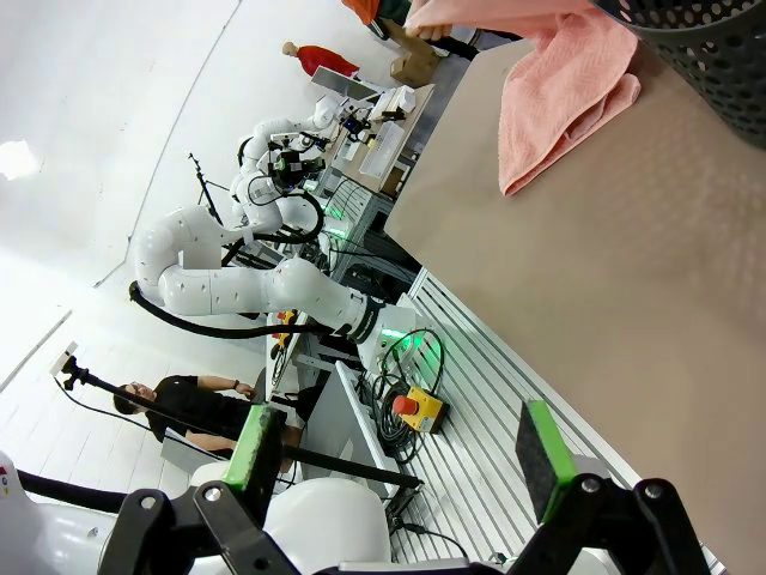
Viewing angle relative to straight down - 69°
